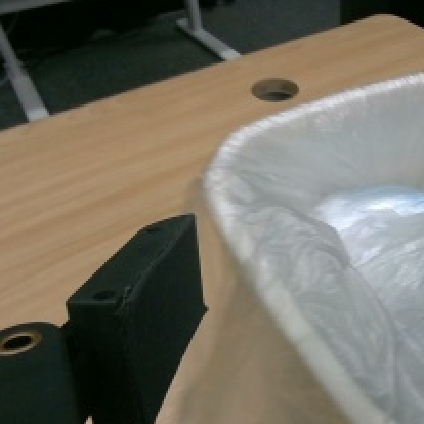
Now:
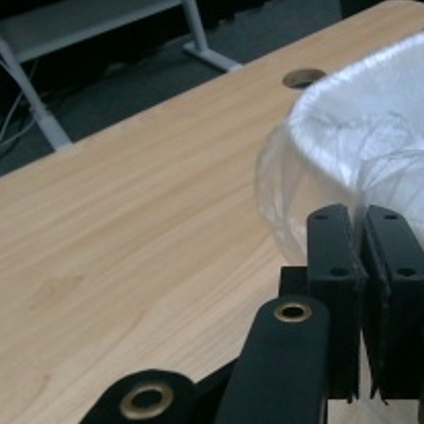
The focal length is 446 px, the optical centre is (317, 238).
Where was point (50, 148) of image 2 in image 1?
[20, 110]
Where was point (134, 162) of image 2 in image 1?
[72, 160]
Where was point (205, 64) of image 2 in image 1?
[198, 44]
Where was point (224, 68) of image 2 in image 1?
[216, 51]
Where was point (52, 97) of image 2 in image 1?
[30, 55]
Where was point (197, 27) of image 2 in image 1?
[193, 5]
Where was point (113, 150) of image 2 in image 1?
[53, 142]
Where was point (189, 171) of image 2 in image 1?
[130, 178]
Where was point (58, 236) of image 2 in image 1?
out of view
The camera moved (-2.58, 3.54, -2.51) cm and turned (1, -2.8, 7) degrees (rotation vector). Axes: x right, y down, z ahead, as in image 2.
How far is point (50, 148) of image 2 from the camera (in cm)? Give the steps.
Match in image 1: (20, 110)
Lens distortion: too large to triangulate
Depth by eye ≈ 169.5 cm
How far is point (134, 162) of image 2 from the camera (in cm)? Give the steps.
Match in image 1: (72, 160)
Lens distortion: small
Corrected for the turn = (72, 160) rotated by (-1, 2.8, -7) degrees = (93, 198)
Shift in x = 93 − 134 = -41 px
Pixels from centre = 93 − 317 = -224 px
Depth = (focal length × move right − pixels from centre × move ahead) / shift = (446 × (-2.58) − (-224) × (-2.51)) / (-41) = (-1150.68 − 562.24) / (-41) = -1712.92 / (-41) = 41.8 cm
